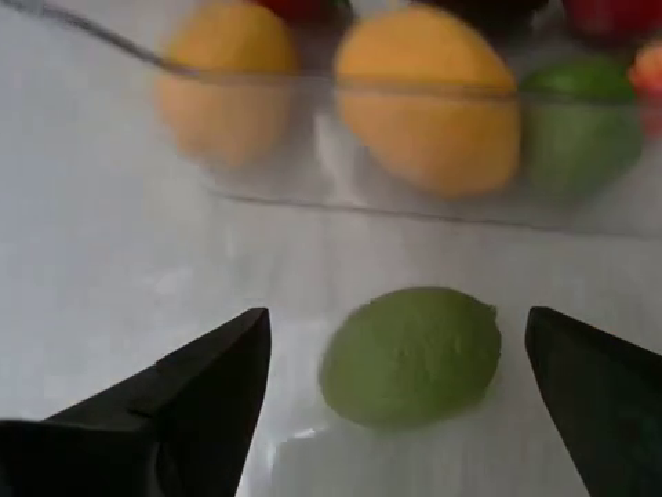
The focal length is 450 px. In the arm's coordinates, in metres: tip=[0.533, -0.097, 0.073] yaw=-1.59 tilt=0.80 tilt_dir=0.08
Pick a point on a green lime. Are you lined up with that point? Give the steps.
Green lime: at (413, 355)
Going straight down, the gripper lands at: (400, 354)
Gap right in the image ≈ 0.003 m
Gap up in the image ≈ 0.000 m
Image right, in the arm's axes = (cos(yaw), sin(yaw)) = (cos(-1.59), sin(-1.59)) = (-0.019, -1.000)
Image up, in the arm's axes = (-sin(yaw), cos(yaw)) = (1.000, -0.019)
Move = gap right × image right + gap up × image up = 0.003 × (-0.019, -1.000) + 0.000 × (1.000, -0.019) = (0.000, -0.003) m
Target = tip + move = (0.533, -0.097) + (0.000, -0.003) = (0.533, -0.100) m
Distance to move = √(0.000² + (-0.003)²) = 0.003 m
Lined up (within 0.02 m)? 0.003 < 0.02, so yes
